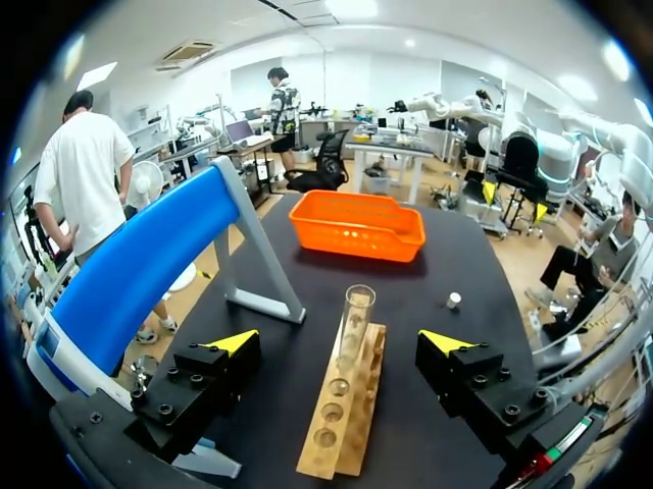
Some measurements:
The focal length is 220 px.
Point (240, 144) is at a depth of 1604 millimeters.
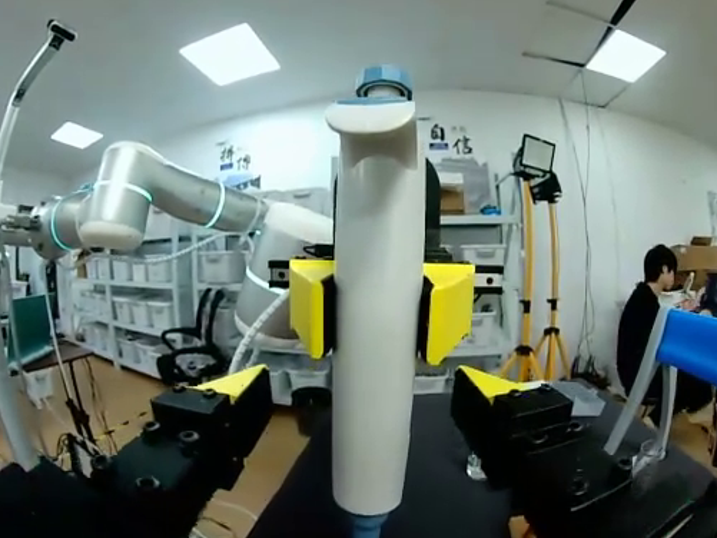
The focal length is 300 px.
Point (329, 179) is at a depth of 2445 millimeters.
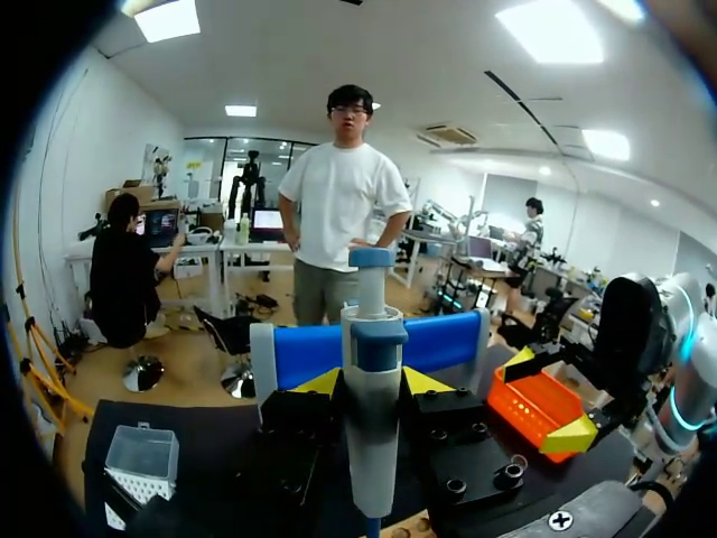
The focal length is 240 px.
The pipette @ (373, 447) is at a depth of 85 millimeters.
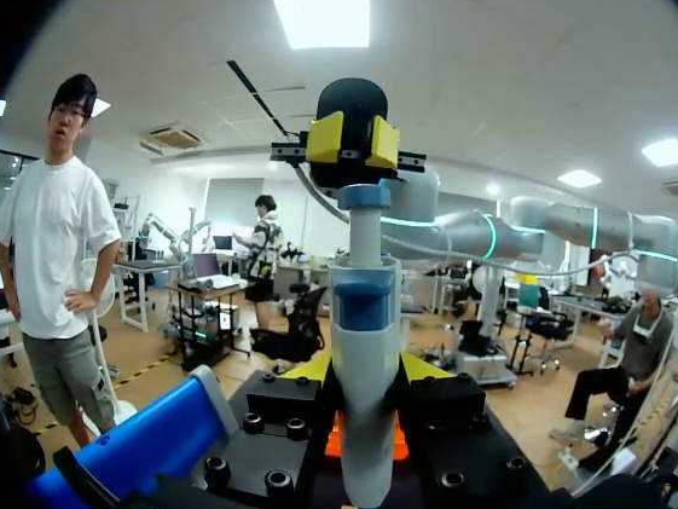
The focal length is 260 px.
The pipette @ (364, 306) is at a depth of 85 millimeters.
